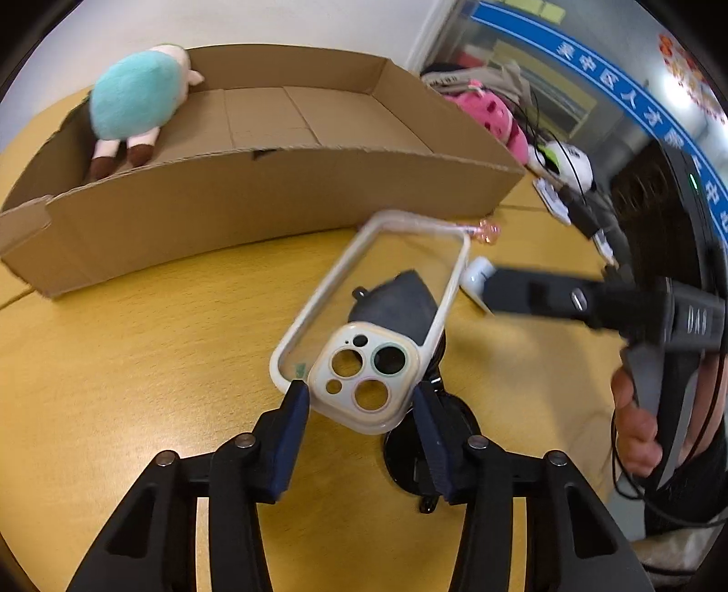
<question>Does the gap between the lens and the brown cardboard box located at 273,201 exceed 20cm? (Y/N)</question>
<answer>N.</answer>
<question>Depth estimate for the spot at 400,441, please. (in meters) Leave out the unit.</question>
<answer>0.137</answer>
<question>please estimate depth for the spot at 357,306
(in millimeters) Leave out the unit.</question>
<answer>160</answer>
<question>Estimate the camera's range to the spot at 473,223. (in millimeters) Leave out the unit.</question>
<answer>273</answer>
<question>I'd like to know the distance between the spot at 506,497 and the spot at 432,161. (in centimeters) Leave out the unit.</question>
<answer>18.1</answer>
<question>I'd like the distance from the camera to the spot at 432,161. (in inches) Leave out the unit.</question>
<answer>6.3</answer>
